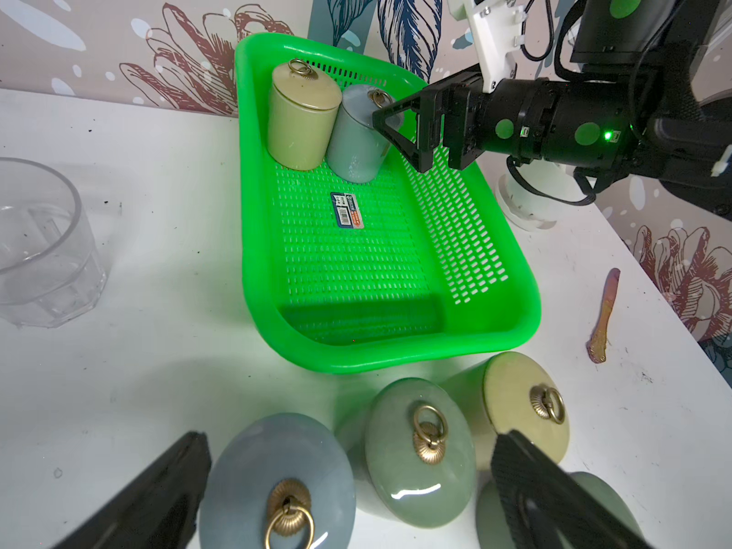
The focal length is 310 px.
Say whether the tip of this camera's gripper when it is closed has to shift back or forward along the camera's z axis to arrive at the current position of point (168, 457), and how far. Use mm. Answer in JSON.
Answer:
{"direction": "back", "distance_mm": 18}

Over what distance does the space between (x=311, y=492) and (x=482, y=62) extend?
31.1cm

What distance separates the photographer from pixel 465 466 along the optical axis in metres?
0.20

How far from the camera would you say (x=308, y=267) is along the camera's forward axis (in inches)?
12.95

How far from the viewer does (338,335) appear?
30.5cm

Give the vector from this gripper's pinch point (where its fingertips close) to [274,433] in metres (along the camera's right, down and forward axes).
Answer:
(-0.046, 0.033, 0.073)

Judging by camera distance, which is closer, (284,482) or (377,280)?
(284,482)

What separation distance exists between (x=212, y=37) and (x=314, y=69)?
0.473ft

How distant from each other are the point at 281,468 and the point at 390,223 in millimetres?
300

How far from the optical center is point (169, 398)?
232mm

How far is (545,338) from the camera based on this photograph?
16.30 inches

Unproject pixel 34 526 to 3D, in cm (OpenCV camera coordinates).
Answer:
(-19.8, 14.1, 17.7)

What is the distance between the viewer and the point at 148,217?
293 millimetres

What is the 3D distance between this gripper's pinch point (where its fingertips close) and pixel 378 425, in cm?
10.7

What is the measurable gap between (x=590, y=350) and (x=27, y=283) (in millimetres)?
571

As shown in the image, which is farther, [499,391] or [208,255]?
[208,255]

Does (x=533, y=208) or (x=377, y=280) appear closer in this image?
(x=377, y=280)

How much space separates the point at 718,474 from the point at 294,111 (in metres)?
0.66

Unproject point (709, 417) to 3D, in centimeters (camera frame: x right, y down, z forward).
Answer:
(48.0, 18.8, 45.6)

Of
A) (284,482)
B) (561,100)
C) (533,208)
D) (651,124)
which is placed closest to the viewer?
(284,482)

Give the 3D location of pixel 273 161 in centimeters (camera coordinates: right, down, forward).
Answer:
(-11.8, -13.5, 38.4)

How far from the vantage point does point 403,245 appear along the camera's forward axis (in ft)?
1.30

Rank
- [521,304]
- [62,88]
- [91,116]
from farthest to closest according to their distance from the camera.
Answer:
[62,88] > [91,116] > [521,304]

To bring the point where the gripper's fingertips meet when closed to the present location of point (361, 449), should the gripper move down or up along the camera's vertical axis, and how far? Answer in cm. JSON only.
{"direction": "down", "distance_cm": 5.3}

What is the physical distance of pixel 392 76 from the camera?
0.42 m

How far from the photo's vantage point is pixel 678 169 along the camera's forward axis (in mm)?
194

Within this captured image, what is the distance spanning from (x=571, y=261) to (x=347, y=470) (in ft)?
1.66
